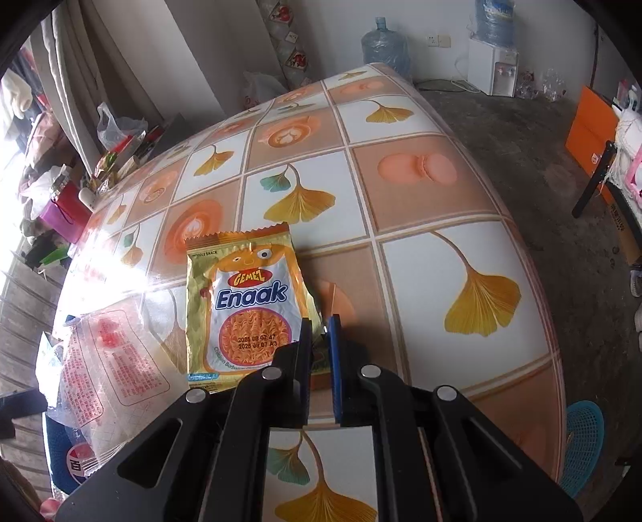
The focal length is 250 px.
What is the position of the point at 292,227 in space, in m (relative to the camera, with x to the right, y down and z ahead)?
(-0.018, -0.027, 0.171)

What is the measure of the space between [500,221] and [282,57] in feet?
4.611

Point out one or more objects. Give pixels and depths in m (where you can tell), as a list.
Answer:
- white dispenser (493, 68)
- large water jug (385, 44)
- yellow enaak snack packet (244, 305): 0.140 m

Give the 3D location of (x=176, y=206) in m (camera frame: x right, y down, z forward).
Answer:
(-0.152, -0.063, 0.229)

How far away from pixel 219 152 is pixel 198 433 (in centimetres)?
28.7

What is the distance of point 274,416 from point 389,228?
124mm

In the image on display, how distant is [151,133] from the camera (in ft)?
1.961

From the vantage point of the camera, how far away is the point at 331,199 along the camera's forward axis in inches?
6.85

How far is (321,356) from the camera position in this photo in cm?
11.9

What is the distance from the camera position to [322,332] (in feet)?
0.417

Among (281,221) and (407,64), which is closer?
(281,221)

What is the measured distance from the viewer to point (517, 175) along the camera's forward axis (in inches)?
27.85

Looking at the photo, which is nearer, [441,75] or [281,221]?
[281,221]

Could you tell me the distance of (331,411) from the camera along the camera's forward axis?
0.356 feet

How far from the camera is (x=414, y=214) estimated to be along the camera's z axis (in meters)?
0.149

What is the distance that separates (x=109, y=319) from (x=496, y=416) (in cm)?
31.6

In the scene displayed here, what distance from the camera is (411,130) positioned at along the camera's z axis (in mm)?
194

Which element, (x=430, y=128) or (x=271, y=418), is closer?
(x=271, y=418)
